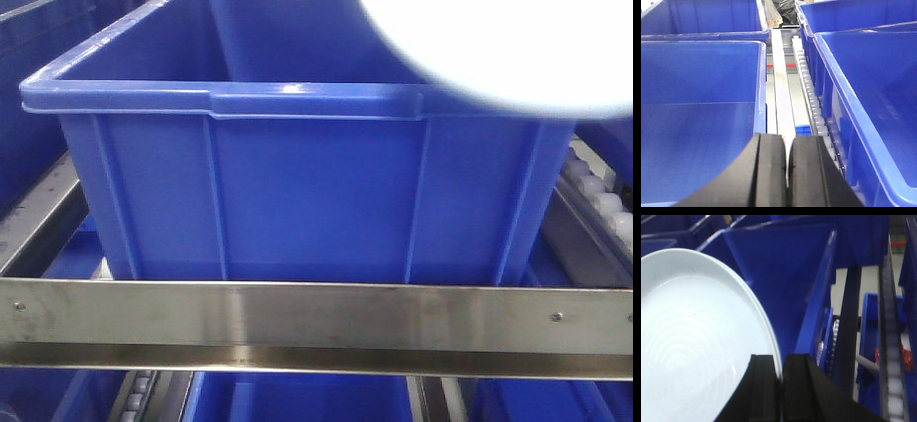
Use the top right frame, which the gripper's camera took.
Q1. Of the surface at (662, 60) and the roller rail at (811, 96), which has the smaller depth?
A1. The surface at (662, 60) is closest.

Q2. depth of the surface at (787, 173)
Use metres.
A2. 0.096 metres from the camera.

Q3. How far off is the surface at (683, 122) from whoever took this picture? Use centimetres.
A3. The surface at (683, 122) sits about 57.8 centimetres away.

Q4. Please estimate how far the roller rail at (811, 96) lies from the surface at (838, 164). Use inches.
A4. Best guess: 9.8 inches.

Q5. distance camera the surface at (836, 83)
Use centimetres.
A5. 41.9 centimetres, roughly.

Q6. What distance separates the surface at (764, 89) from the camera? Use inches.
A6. Roughly 16.5 inches from the viewpoint.

